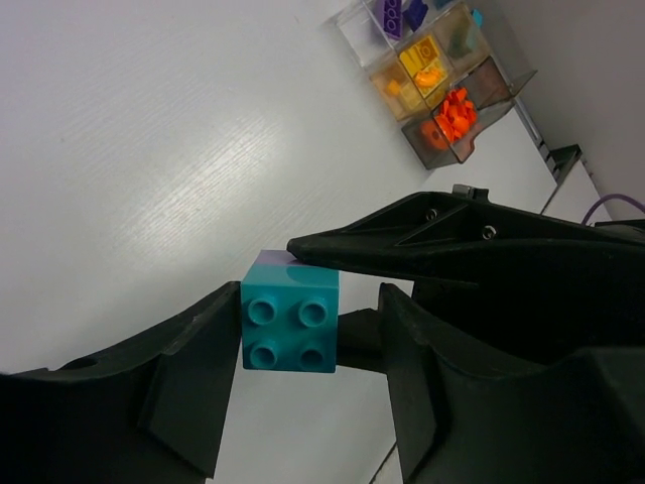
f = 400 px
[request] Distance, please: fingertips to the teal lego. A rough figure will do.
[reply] 2 cm
